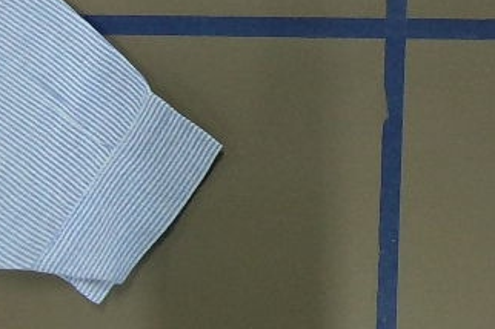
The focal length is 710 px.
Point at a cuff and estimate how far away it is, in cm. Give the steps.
Location: (143, 186)
Endpoints: (76, 288), (186, 119)
Apparent size = √((186 − 76)² + (288 − 119)²) = 202 px
Physical size ≈ 10.2 cm
Distance from the camera = focal length × physical size / apparent size = 710 × 10.2 / 202 = 35.9 cm
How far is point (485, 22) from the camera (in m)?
0.34
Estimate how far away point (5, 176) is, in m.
0.36
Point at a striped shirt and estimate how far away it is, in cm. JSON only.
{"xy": [14, 134], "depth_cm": 36.1}
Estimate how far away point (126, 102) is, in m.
0.36
